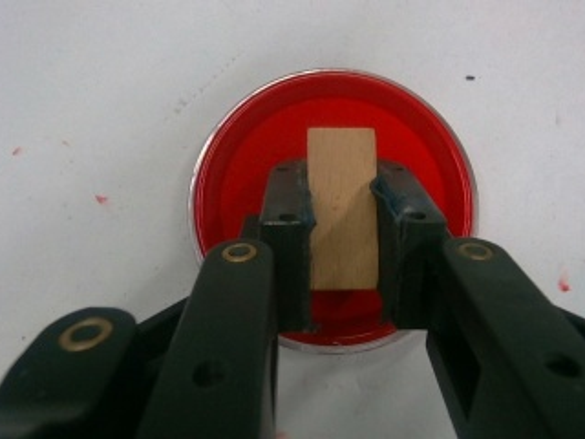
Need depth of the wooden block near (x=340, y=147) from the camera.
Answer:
3.2in
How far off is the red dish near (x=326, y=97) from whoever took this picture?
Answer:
4.5in
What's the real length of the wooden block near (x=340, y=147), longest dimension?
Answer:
1.3in
